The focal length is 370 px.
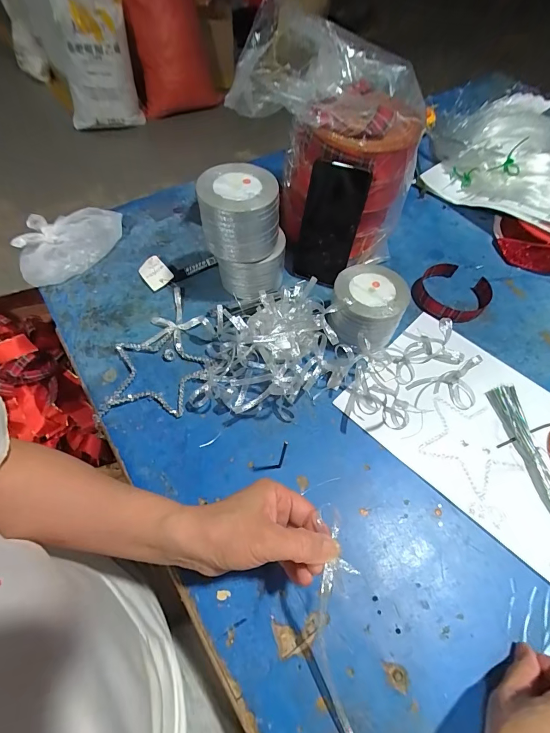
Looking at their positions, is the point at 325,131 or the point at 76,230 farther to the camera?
the point at 76,230

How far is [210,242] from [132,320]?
0.526 feet

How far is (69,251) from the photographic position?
1.831 ft

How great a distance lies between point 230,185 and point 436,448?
1.281 ft

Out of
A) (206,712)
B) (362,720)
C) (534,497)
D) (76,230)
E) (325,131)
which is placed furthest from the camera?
(76,230)

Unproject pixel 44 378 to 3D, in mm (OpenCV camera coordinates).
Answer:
(-470, 25, 745)

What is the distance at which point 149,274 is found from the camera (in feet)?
1.812

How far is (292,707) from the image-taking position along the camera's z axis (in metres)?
0.307

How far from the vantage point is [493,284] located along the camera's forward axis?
1.827 ft

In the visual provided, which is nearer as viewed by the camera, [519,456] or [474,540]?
[474,540]

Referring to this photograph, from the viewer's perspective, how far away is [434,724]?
0.997 feet

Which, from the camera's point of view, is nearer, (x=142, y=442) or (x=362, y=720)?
(x=362, y=720)

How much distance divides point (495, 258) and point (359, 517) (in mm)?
472

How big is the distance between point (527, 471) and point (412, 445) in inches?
4.96

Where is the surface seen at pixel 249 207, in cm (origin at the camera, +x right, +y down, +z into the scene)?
(-2.8, -17.8, 40.8)

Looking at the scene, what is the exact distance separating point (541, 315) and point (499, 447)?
9.16 inches

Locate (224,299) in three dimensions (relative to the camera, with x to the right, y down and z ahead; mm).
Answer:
(-74, -98, 536)

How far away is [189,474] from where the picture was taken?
0.406 m

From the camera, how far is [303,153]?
0.487 m

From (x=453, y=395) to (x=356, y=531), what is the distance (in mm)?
210

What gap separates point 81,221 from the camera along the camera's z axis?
569mm

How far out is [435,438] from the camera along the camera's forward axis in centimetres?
43.3

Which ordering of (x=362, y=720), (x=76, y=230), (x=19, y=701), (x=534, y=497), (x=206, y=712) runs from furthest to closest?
(x=76, y=230) → (x=534, y=497) → (x=206, y=712) → (x=362, y=720) → (x=19, y=701)
